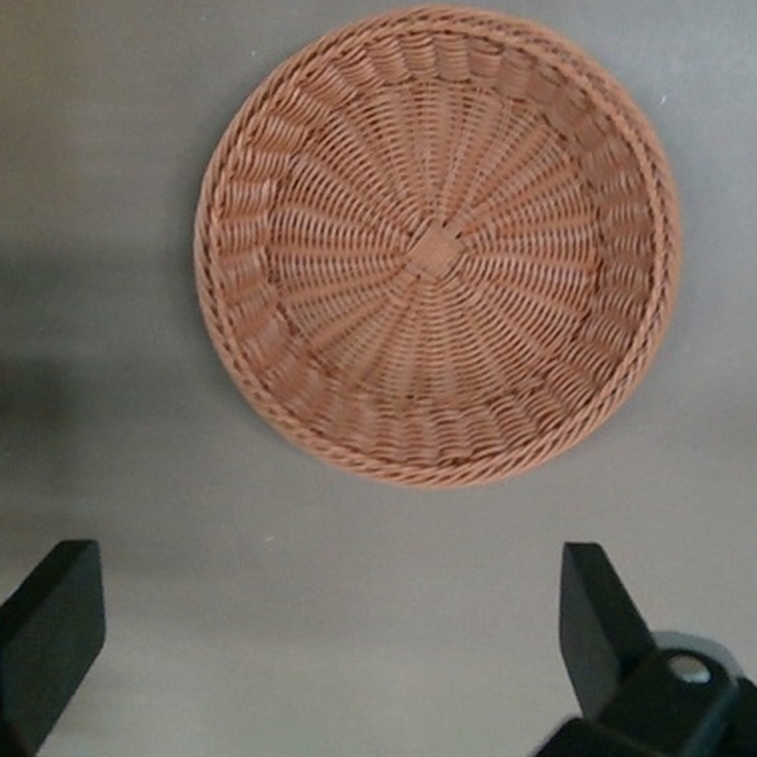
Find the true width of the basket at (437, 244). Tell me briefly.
The basket at (437, 244) is roughly 11.5 inches across.
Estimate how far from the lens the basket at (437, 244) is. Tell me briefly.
The basket at (437, 244) appears at a camera distance of 20.3 inches.
